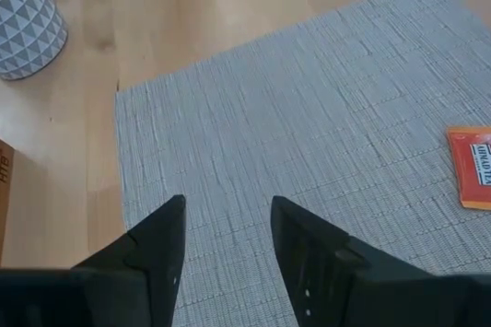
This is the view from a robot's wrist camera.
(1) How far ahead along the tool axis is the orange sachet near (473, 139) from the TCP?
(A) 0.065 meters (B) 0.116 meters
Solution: B
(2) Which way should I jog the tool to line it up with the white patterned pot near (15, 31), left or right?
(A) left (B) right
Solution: A
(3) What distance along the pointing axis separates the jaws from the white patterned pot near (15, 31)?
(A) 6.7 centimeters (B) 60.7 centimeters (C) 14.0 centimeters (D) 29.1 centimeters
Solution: D
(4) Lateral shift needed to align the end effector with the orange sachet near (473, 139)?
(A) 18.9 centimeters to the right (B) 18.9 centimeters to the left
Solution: A
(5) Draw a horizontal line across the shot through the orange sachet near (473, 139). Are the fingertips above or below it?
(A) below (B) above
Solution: A
